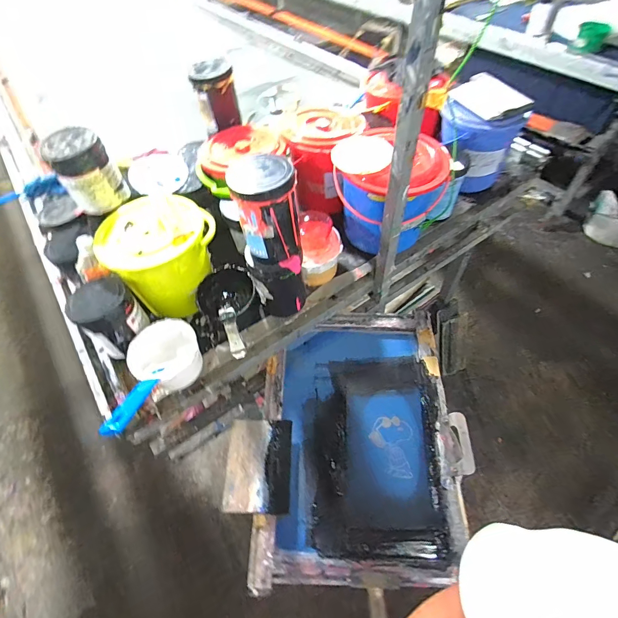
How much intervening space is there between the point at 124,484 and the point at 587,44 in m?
2.614

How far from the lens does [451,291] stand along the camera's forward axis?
1.435 metres

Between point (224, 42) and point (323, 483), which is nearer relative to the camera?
point (323, 483)

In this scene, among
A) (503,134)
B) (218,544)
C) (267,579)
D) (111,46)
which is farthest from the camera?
(111,46)

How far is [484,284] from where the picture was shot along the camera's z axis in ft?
5.815

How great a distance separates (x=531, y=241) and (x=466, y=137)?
1511 millimetres

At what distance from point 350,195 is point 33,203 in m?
0.987

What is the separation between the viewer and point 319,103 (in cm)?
132.3

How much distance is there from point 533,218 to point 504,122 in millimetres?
1434

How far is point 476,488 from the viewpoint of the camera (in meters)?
1.385

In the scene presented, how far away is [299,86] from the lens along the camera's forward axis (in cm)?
144.4

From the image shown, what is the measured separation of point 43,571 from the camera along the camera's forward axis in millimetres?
1277

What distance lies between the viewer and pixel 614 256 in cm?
219.7

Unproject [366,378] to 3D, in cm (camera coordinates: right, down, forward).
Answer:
(13.8, 16.5, 85.3)

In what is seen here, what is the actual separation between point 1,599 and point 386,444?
146.5cm

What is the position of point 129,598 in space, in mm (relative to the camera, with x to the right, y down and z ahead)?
(-607, 980, 1209)

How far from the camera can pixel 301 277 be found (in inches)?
31.25

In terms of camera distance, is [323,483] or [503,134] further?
[503,134]

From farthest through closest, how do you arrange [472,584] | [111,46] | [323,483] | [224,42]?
[111,46], [224,42], [323,483], [472,584]

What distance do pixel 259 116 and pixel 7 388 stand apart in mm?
1716

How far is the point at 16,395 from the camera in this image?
1.686m

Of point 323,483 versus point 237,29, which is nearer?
point 323,483

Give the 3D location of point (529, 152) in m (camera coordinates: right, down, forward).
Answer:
(0.648, -0.459, 1.050)
